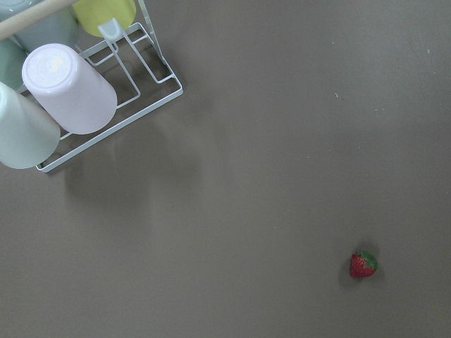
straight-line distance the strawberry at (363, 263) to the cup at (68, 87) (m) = 0.382
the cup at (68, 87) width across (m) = 0.063
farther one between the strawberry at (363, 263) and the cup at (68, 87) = strawberry
